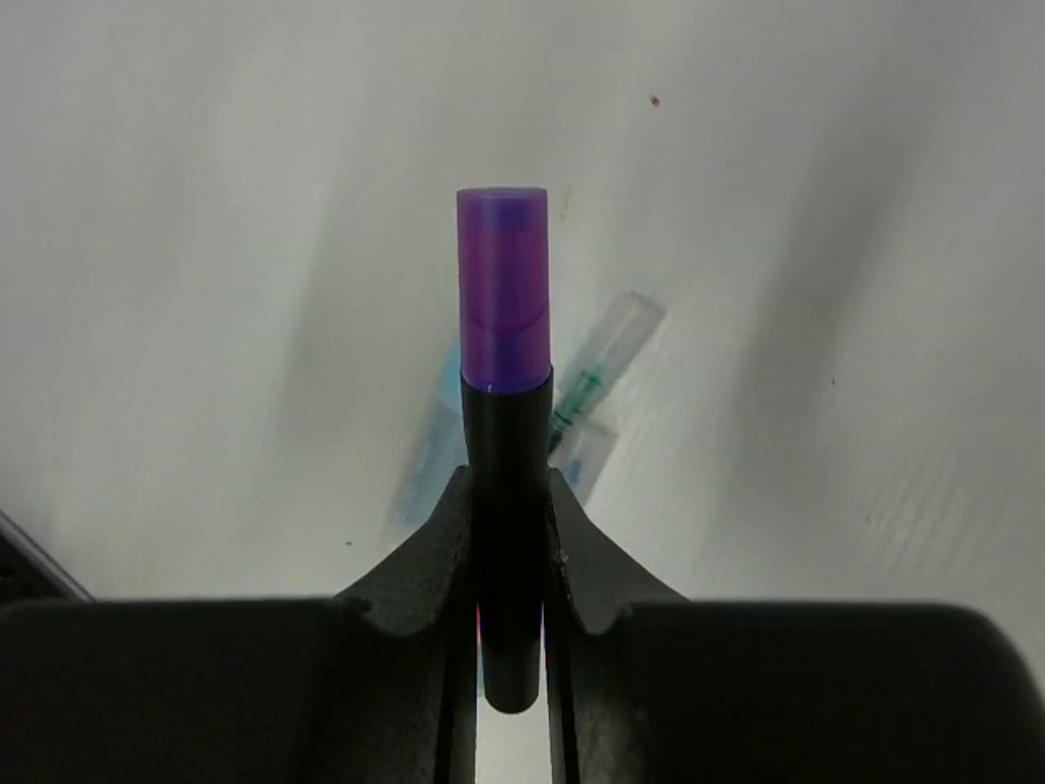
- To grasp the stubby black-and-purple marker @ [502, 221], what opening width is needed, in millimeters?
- 14 millimeters or so.
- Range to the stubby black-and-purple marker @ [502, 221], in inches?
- Its depth is about 3.6 inches.
